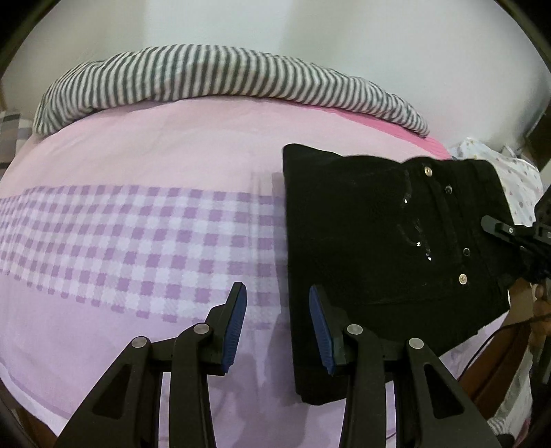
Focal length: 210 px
Q: Where along the depth axis is the striped blanket seen at <214, 75>, counting from the camera (centimetres)? Round it.
A: Roughly 27 cm.
Q: Say how far the point at <277, 308> is from the bed seen at <155, 155>. Report lengths in centimetres. Round it.
A: Roughly 22 cm.
Q: Tell me the distance from the viewpoint to the point at <277, 308>. Report lengths in centimetres. Round it.
A: Roughly 17 cm.
Q: I want the one farther from the camera, the point at <166, 120> or the bed seen at <155, 155>.
A: The point at <166, 120>.
Q: Compute the depth difference, the point at <267, 186> minus the point at <202, 271>. Report lengths in centimetres. Round it.
A: Roughly 6 cm.
Q: Looking at this photo, is the point at <201, 337> or the point at <241, 269> farther from where the picture was taken?
A: The point at <241, 269>.
Q: What's the distance from my viewpoint to the point at <211, 370> (centimetres)? Round it.
A: Roughly 6 cm.
Q: Could you work out the distance between the striped blanket seen at <214, 75> and the point at <211, 370> (centimetres)? Round it.
A: Roughly 38 cm.
